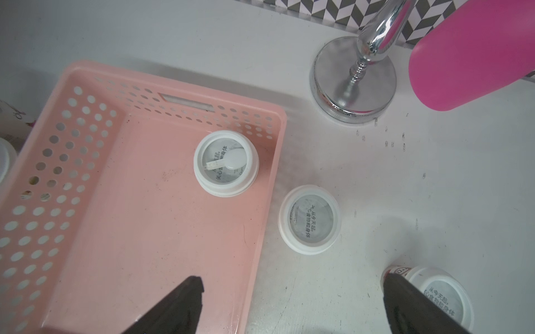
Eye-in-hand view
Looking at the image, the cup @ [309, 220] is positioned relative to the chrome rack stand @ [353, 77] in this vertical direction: down.
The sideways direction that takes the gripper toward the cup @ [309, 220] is right.
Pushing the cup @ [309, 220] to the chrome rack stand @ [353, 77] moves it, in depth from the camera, farther
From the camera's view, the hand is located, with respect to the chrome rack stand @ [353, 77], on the left.
